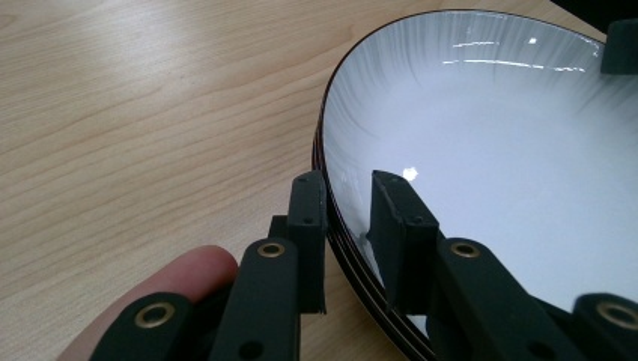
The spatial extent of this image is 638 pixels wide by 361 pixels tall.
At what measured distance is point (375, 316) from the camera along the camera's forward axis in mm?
86

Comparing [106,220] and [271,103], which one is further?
[271,103]

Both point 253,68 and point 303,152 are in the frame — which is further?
point 253,68

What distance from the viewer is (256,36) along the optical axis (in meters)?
0.212

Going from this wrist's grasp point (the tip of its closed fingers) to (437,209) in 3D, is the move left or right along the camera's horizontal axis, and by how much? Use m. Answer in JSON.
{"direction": "right", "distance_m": 0.042}

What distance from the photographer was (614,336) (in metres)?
0.051

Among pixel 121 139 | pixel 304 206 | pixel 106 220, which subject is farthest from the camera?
pixel 121 139

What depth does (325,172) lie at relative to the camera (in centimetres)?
9.6

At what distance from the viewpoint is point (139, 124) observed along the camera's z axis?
0.532 ft

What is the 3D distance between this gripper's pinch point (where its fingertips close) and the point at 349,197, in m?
0.005

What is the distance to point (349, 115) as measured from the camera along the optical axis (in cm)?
13.0

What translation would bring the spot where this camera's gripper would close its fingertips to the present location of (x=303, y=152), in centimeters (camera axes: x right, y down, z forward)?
(-1.8, -2.2, 5.4)

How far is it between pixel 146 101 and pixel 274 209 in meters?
0.092

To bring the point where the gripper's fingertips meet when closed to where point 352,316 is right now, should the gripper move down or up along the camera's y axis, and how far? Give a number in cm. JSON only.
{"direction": "down", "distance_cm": 4.6}

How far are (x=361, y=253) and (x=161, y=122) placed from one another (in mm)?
131

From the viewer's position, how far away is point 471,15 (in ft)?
0.540

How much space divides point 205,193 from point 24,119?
0.096 meters

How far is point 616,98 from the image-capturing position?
6.50 inches

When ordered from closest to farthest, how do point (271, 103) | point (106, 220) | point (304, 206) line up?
point (304, 206) < point (106, 220) < point (271, 103)

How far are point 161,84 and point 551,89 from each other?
21.3 centimetres

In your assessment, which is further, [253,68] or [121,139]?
[253,68]

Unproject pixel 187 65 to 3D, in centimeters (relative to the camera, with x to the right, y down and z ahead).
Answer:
(-7.7, -6.7, 18.9)

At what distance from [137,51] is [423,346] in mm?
207

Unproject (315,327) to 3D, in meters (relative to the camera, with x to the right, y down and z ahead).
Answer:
(-0.002, 0.056, 0.124)

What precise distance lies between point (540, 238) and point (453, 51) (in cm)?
10.1

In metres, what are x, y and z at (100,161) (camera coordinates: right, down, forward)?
(-0.100, -0.009, 0.148)

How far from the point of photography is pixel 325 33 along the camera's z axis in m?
0.223
